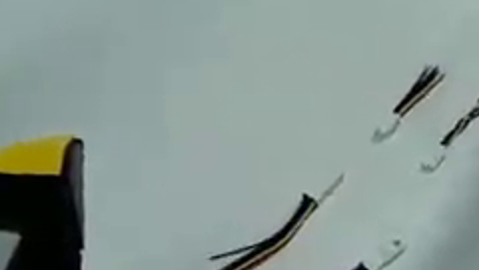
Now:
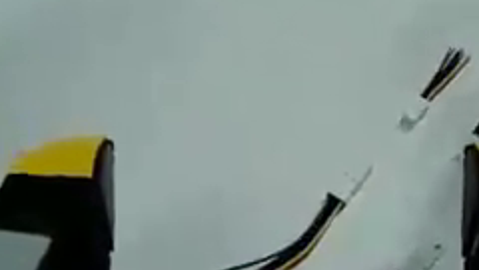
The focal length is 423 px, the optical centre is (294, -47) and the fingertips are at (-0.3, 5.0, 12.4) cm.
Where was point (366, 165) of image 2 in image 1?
[339, 172]
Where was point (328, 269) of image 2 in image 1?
[301, 257]
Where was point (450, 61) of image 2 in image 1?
[425, 78]
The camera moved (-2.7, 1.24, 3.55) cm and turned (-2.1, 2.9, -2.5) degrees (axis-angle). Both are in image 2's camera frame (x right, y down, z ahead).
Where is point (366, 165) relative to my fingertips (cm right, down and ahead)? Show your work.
Same point in image 1: (339, 172)
Lens distortion: too large to triangulate
Estimated depth ≈ 19.7 cm
Right of the camera ≈ 3.8 cm
Down from the camera ≈ 10.9 cm
Offset = (right, down, depth) - fingertips = (3.8, 10.9, 19.7) - (-0.3, 5.0, 12.4) = (4.1, 5.9, 7.3) cm
If I closed now, would that point be between the fingertips? no
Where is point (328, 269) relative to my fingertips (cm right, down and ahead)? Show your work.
Same point in image 1: (301, 257)
Lens distortion: too large to triangulate
Estimated depth ≈ 14.7 cm
Right of the camera ≈ 1.5 cm
Down from the camera ≈ 13.8 cm
Offset = (right, down, depth) - fingertips = (1.5, 13.8, 14.7) - (-0.3, 5.0, 12.4) = (1.8, 8.8, 2.3) cm
If I closed now, would that point be between the fingertips? no
